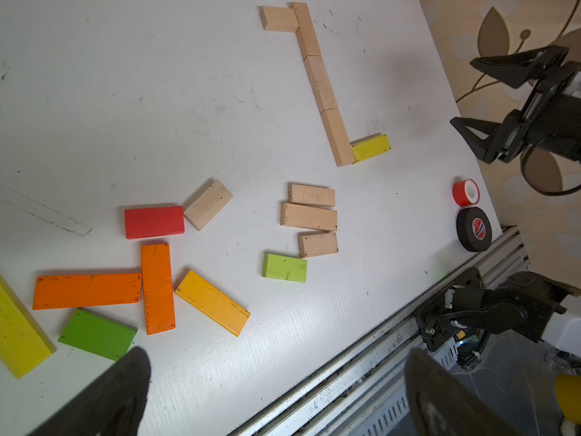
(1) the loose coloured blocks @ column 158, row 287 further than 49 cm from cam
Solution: no
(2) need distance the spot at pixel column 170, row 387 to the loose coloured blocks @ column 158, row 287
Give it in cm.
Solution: The vector from the spot at pixel column 170, row 387 to the loose coloured blocks @ column 158, row 287 has a length of 10.4 cm.
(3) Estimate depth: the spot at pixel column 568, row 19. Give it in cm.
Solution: Measured from the camera, the spot at pixel column 568, row 19 is 50.1 cm away.
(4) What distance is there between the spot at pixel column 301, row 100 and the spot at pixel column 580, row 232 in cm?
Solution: A straight line from the spot at pixel column 301, row 100 to the spot at pixel column 580, row 232 would be 63.9 cm long.
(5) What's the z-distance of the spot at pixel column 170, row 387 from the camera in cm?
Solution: The camera is separated from the spot at pixel column 170, row 387 by 27.6 cm.
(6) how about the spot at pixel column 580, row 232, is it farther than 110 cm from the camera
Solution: no
